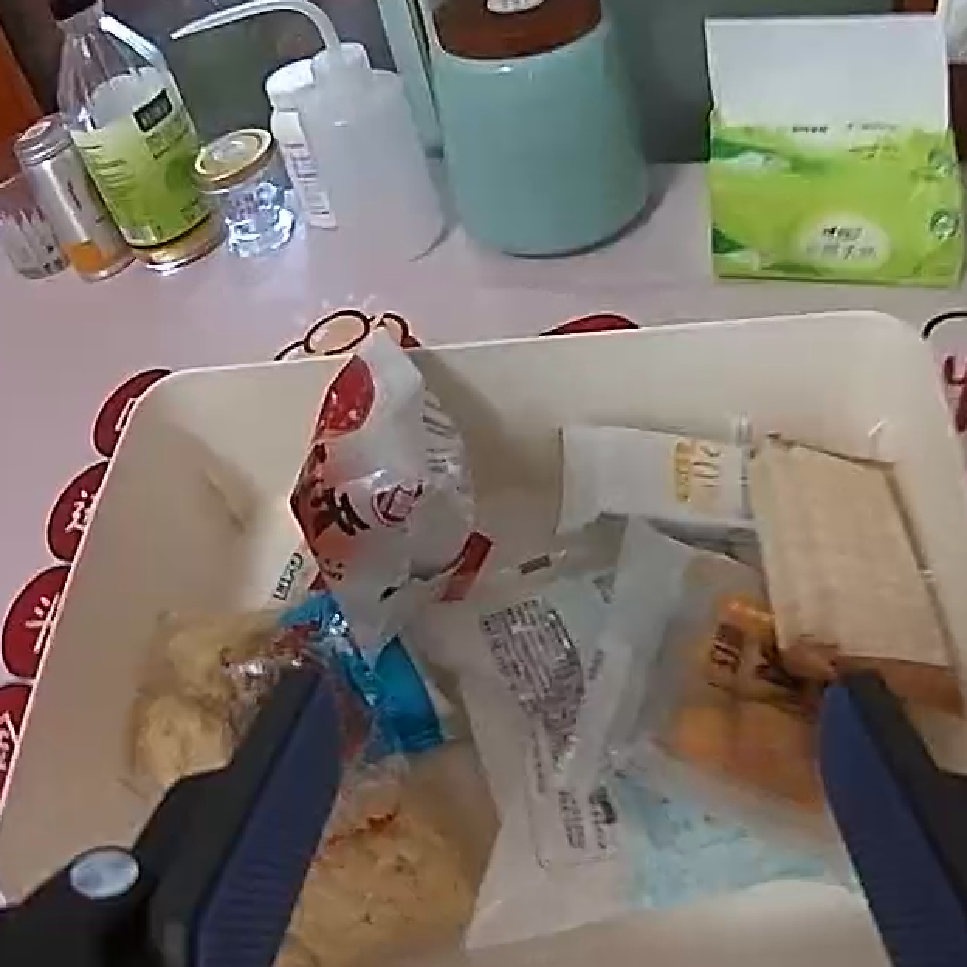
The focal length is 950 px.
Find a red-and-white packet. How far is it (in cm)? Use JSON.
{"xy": [383, 499], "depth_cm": 28.6}
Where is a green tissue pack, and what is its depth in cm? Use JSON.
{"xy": [829, 143], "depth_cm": 43.8}
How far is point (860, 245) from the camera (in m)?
0.440
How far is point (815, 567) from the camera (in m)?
0.301
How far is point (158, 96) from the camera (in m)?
0.496
